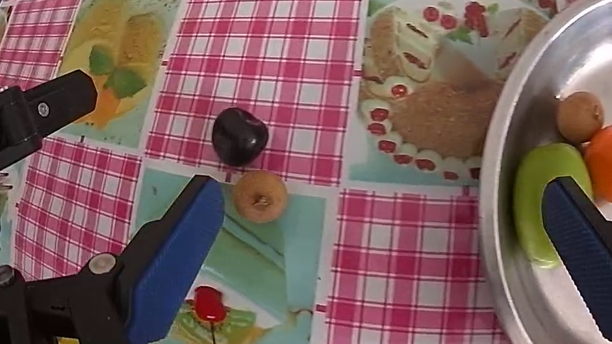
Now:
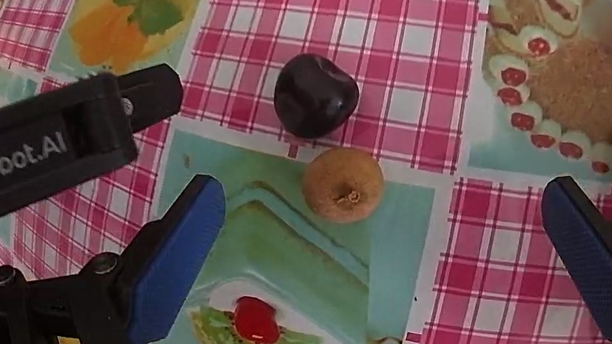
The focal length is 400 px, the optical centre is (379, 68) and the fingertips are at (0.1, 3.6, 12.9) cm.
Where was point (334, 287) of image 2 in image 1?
[260, 272]
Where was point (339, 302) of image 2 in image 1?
[265, 283]
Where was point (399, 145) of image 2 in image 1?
[299, 168]
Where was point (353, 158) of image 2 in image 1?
[264, 177]
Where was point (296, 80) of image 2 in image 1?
[225, 126]
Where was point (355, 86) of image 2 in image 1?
[265, 128]
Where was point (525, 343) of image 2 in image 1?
[406, 311]
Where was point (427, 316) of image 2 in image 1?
[329, 291]
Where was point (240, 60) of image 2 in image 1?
[189, 114]
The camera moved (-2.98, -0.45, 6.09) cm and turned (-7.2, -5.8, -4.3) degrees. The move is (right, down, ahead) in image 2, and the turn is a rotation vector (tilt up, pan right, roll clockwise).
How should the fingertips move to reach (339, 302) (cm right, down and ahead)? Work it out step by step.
Match in image 1: (265, 283)
Lens distortion: noticeable, but triangulation still works here
Corrected for the turn = (265, 283) rotated by (7.2, 5.8, 4.3) degrees = (300, 211)
Disparity in y = 211 − 302 = -91 px
Pixels from centre = 211 − 68 = 143 px
Depth = (focal length × move down − pixels from centre × move ahead) / disparity = (400 × (-0.45) − 143 × 6.09) / (-91) = (-180 − 870.87) / (-91) = -1050.87 / (-91) = 11.5 cm
Right of the camera ≈ -1.3 cm
Down from the camera ≈ 7.7 cm
Offset = (right, down, depth) − fingertips = (-1.3, 7.7, 11.5) − (0.1, 3.6, 12.9) = (-1.4, 4.1, -1.4) cm
Between the fingers? no
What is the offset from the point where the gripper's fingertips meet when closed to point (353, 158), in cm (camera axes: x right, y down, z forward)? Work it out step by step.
Match in image 1: (264, 177)
Lens distortion: too large to triangulate
Estimated depth ≈ 12.2 cm
Right of the camera = (x − centre x) × depth / focal length = (353 − 379) × 12.2 / 400 = -0.8 cm
Down from the camera = (y − centre y) × depth / focal length = (158 − 68) × 12.2 / 400 = 2.7 cm
Offset = (right, down, depth) − fingertips = (-0.8, 2.7, 12.2) − (0.1, 3.6, 12.9) = (-0.9, -0.9, -0.7) cm
Between the fingers? yes
